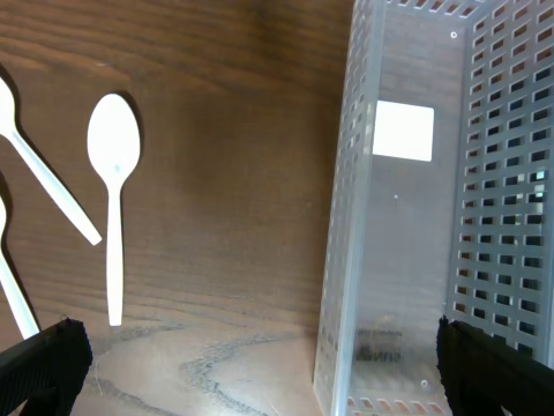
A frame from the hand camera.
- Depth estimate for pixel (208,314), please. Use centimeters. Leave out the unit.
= 28.3
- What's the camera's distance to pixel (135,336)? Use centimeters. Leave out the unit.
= 27.4
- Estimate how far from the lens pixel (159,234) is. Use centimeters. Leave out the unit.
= 28.1
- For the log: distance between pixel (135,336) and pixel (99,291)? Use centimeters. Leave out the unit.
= 4.3
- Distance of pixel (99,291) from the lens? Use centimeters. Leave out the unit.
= 27.1
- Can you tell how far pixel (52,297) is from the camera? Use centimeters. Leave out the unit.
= 26.5
